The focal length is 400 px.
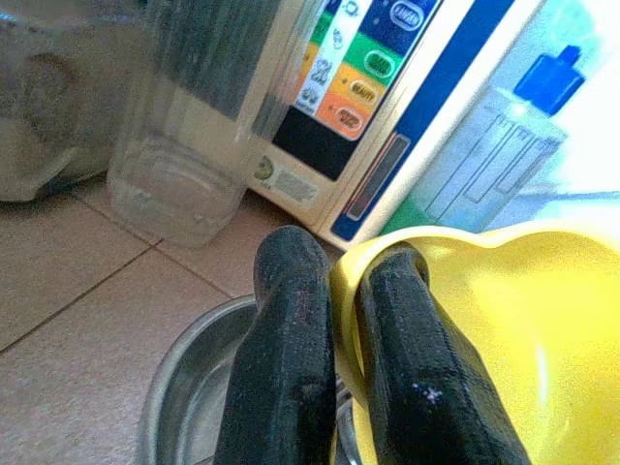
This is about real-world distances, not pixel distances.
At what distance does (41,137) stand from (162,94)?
0.069m

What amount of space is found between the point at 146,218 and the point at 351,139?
14.5 cm

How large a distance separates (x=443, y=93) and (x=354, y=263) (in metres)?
0.193

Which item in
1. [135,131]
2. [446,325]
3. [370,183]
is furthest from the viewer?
[370,183]

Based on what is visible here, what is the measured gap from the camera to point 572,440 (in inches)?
5.15

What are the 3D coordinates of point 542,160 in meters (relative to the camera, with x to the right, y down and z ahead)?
(0.143, -0.044, 0.247)

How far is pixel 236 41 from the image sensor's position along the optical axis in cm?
21.6

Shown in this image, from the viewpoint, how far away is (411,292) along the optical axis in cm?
7.1

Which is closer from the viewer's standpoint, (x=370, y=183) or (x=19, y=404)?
(x=19, y=404)

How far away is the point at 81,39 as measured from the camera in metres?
0.180

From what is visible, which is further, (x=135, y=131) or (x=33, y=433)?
(x=135, y=131)

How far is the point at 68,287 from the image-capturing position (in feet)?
0.650

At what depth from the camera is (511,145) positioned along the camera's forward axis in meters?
0.240

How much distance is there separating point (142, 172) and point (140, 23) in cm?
9.0

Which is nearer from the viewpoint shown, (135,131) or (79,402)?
(79,402)

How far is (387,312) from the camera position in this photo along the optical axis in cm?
6.8

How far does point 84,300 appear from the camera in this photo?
196 mm

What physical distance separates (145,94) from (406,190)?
17.8 centimetres

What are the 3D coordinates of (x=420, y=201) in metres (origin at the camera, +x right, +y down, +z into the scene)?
(0.075, -0.020, 0.278)

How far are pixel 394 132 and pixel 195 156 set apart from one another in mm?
135

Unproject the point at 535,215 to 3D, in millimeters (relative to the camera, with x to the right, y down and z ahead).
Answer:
(247, -16, 439)

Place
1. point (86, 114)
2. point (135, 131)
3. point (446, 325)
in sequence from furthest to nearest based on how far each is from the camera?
point (135, 131), point (86, 114), point (446, 325)

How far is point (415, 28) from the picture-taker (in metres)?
0.231
